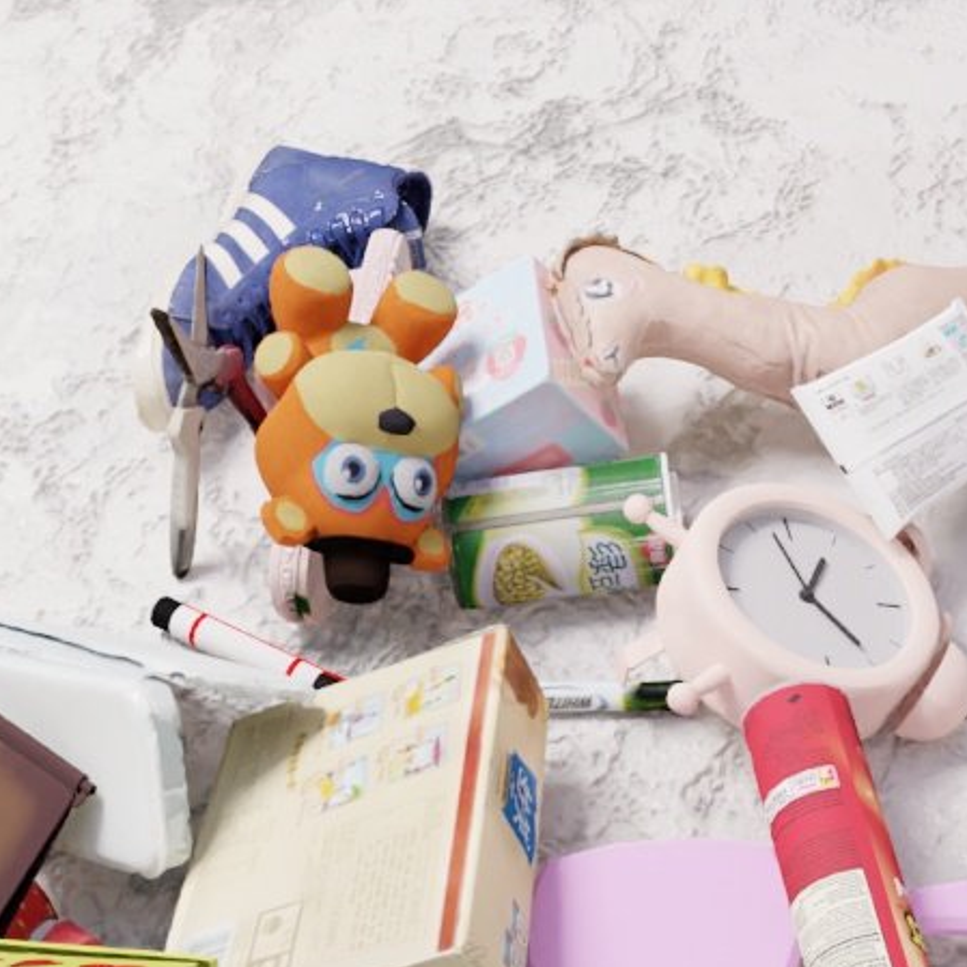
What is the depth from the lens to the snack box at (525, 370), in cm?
105.8
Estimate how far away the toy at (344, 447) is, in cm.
97.8
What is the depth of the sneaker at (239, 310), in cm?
114.3
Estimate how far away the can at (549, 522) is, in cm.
102.4
